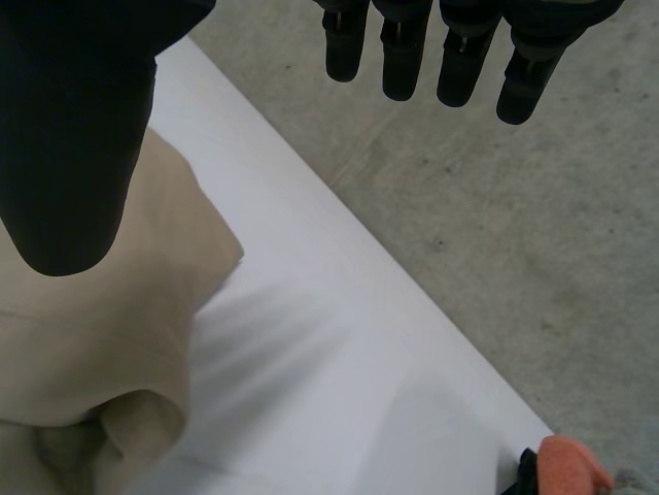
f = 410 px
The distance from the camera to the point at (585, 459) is 36 cm.
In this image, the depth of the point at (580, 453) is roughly 36 cm.
